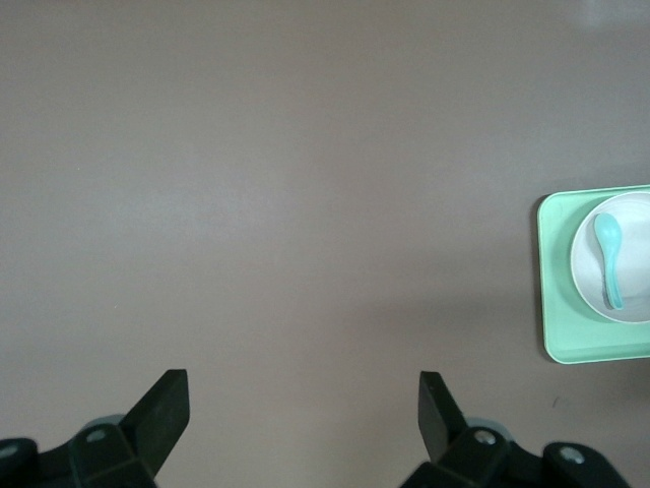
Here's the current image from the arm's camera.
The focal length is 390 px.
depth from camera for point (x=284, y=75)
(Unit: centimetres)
58.7 centimetres
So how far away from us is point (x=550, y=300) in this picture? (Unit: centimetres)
60.1 centimetres
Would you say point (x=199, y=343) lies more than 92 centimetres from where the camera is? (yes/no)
no
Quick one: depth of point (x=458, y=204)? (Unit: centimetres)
59.8 centimetres
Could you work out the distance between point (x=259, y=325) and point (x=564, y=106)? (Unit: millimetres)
572 millimetres
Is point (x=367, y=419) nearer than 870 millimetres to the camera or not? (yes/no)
yes
